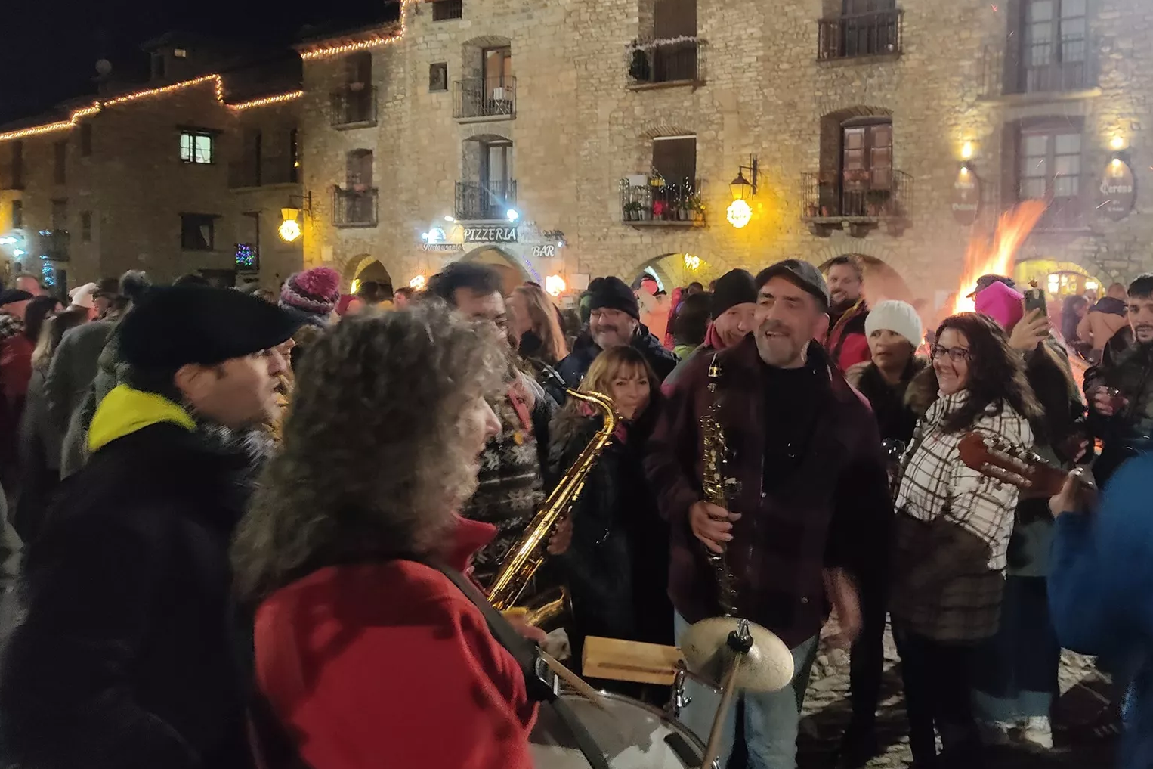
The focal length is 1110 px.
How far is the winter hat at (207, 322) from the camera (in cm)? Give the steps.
Opposite edges: (119, 344), (294, 318)
Real span ~ 27.5 cm
Apparent span = sqrt((294 - 119)**2 + (344 - 318)**2) = 177 px
Distance = focal length * real span / apparent span = 1110 * 27.5 / 177 = 172.5 cm
